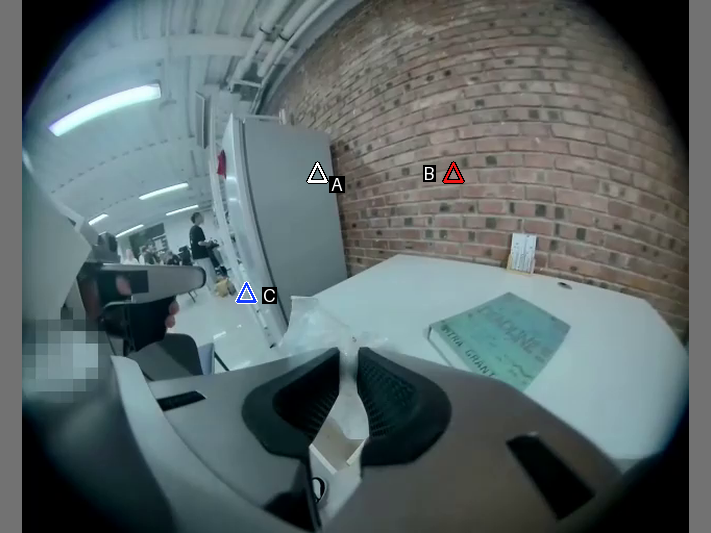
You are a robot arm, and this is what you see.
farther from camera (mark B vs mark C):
mark C
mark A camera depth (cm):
79
